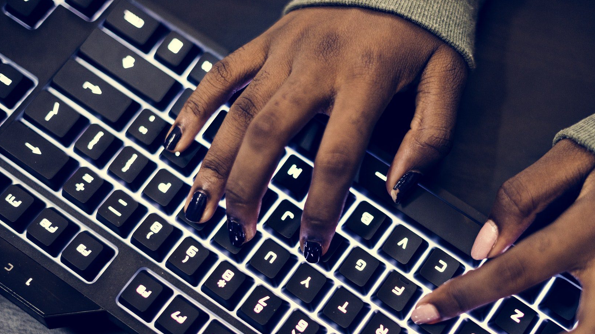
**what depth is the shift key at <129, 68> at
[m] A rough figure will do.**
0.28 m

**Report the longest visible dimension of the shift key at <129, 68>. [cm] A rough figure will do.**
5 cm

